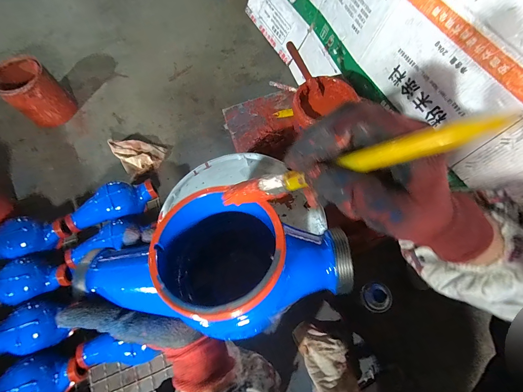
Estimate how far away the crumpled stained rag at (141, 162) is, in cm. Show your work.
Opposite edges: (111, 150), (167, 150)
Actual span ≈ 18.4 cm
Apparent span = 167 - 111 = 56 px
Focal length ≈ 260 px
Depth = focal length × actual span / apparent span = 260 × 18.4 / 56 = 85.4 cm
